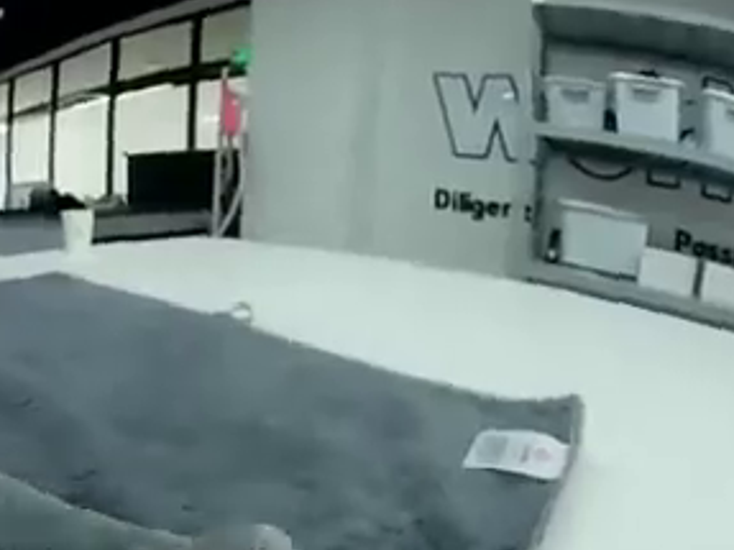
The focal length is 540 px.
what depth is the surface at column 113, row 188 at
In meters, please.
4.62

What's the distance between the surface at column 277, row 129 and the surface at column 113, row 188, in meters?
2.37

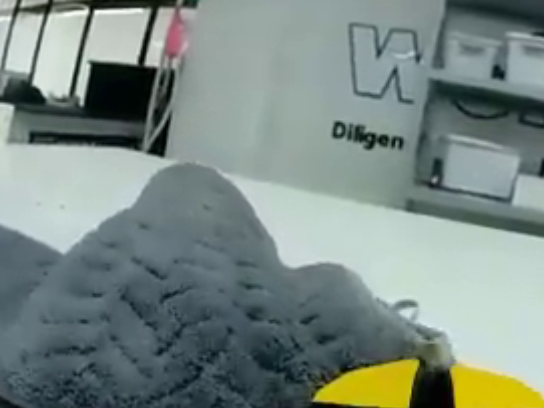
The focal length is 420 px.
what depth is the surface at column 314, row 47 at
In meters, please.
2.59

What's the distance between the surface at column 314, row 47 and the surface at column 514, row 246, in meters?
2.26

